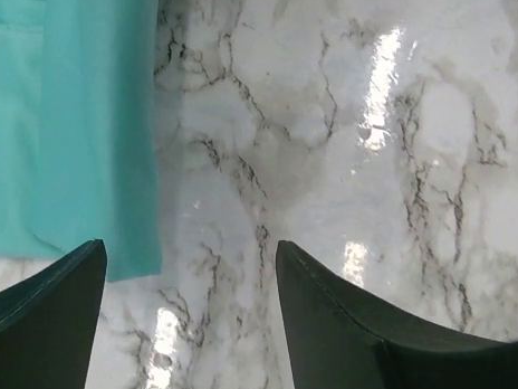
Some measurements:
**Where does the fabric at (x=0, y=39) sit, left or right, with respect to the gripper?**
Left

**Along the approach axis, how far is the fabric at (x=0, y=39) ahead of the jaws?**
Approximately 12.5 centimeters

